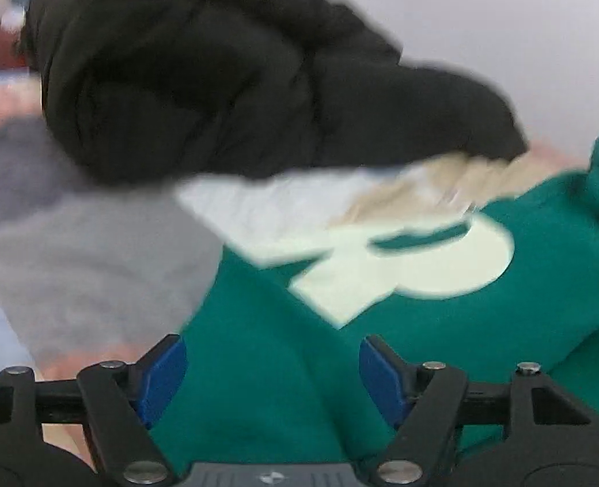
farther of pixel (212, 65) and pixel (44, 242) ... pixel (212, 65)
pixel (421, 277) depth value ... 27.5 cm
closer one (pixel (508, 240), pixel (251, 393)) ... pixel (251, 393)
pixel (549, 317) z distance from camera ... 26.1 cm
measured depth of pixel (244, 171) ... 38.5 cm
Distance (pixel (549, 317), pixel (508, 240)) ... 6.9 cm
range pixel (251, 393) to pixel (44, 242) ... 21.1 cm
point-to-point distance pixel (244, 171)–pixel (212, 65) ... 10.0 cm
